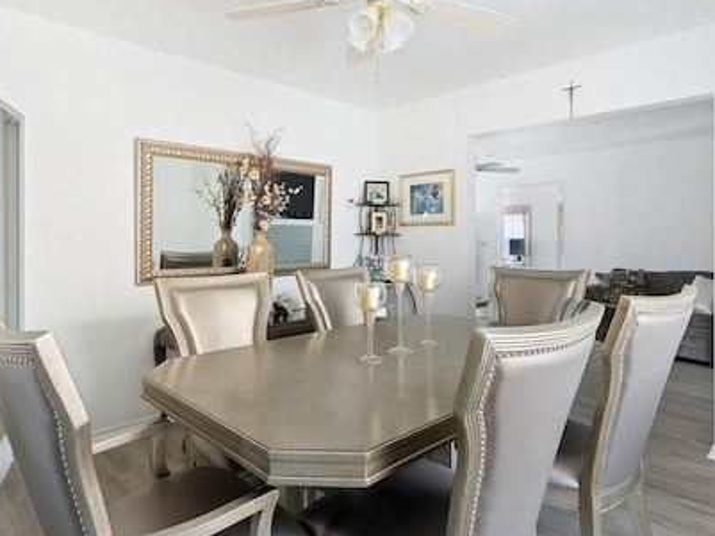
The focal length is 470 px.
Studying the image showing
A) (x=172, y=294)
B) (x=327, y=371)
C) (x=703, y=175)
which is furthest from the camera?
(x=703, y=175)

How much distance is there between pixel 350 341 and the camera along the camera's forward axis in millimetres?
2131

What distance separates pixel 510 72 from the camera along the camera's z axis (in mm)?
3631

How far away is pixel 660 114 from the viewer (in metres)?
4.73

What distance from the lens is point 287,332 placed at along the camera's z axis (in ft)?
10.6

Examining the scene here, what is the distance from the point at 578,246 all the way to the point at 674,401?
3.74 meters

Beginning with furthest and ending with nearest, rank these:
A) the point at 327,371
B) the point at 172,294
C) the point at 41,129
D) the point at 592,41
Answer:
the point at 592,41
the point at 41,129
the point at 172,294
the point at 327,371

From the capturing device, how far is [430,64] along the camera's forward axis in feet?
11.2

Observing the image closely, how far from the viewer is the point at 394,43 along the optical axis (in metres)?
1.88

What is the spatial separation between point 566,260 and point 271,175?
5347 millimetres

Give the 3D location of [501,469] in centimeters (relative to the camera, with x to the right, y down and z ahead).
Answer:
(29, 41, 101)

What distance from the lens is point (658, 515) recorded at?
7.53 ft

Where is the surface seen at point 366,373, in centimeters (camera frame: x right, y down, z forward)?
(2, 36, 163)

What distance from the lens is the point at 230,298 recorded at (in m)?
2.14

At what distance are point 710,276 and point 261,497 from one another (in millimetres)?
5928

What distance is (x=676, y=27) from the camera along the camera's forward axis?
9.52 ft

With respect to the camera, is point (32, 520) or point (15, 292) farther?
point (15, 292)

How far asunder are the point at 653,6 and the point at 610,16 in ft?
0.65

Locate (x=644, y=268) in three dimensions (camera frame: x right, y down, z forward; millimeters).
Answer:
(3767, -18, 6566)

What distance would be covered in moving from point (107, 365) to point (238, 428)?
2240 millimetres

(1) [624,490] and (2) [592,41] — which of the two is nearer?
(1) [624,490]

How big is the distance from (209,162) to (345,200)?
1.46 metres

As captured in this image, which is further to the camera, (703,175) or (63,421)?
(703,175)
